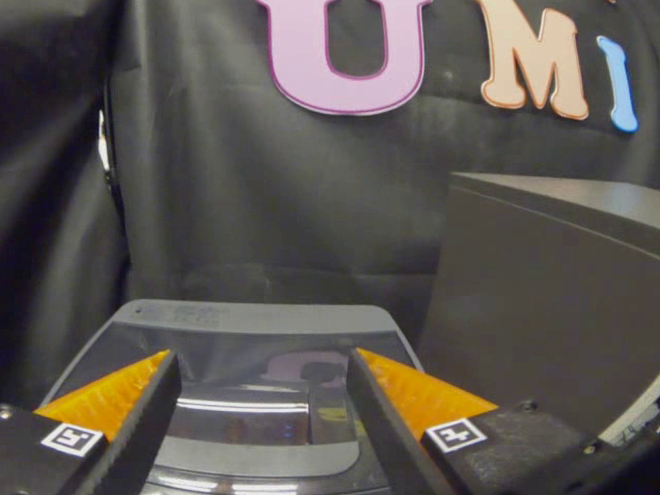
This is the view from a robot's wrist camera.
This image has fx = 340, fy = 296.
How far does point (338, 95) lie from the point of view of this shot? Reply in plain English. Depth: 46.9 centimetres.
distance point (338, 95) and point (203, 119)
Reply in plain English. About 21.2 centimetres.
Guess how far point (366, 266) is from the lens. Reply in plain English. About 56.5 centimetres from the camera.
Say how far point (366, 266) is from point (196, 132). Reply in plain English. Around 36.8 centimetres, point to point.
